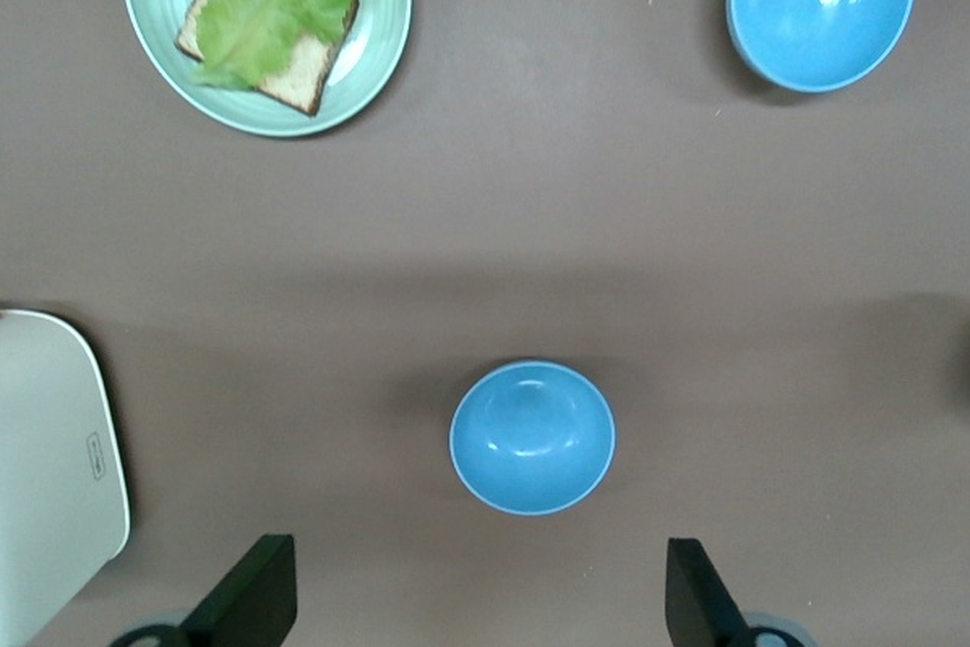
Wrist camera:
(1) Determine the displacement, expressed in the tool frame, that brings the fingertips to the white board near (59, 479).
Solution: Left: 33.3 cm; down: 8.6 cm; forward: 28.9 cm
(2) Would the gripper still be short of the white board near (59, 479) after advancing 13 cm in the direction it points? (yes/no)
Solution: Yes
